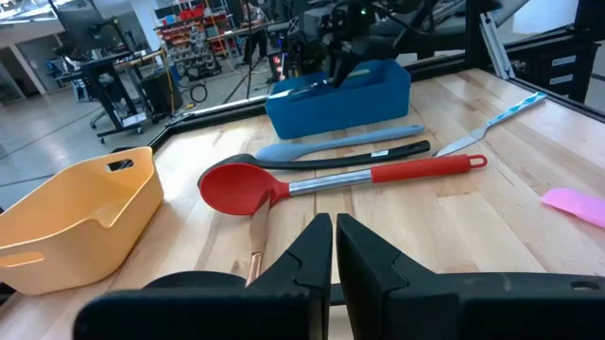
1. Find the depth of pixel (511,170). No need to be exact. Use a full sentence.
Pixel (511,170) lies at roughly 0.34 m from the camera.
2. Give me the depth of pixel (443,117). No need to be exact. Use a full sentence.
By my estimate, pixel (443,117) is 0.49 m from the camera.
3. Please tell me the depth of pixel (471,227) as seen from the camera. No need to be exact. Use a full sentence.
The estimated depth of pixel (471,227) from the camera is 0.28 m.
4. Out of pixel (198,28) and pixel (501,162), which one is the farther away? Use a full sentence.
Between pixel (501,162) and pixel (198,28), the one that lies farther from the camera is pixel (198,28).
5. I'd like to know how much farther pixel (15,174) is than pixel (236,202) from where the camera is. No need to be exact. Use a full sentence.
Taking pixel (236,202) as the reference, pixel (15,174) is farther away by 3.11 m.
